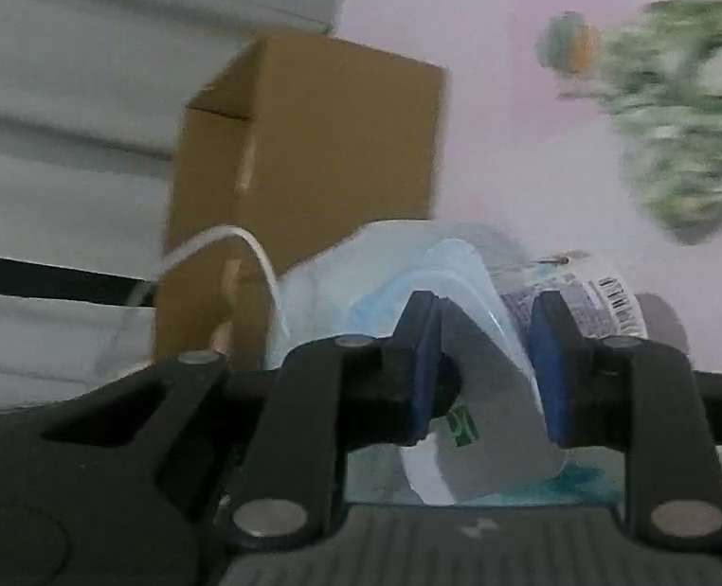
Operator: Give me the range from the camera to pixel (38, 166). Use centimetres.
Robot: Around 161.1 centimetres.
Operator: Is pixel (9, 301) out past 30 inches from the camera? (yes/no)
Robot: Yes.
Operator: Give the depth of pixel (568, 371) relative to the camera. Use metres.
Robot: Around 0.097 metres.
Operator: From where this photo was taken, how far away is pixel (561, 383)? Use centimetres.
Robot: Around 9.6 centimetres.
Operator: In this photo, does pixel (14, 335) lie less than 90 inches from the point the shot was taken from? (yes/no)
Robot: Yes.
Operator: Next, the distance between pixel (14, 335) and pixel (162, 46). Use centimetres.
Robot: Around 86.4 centimetres.
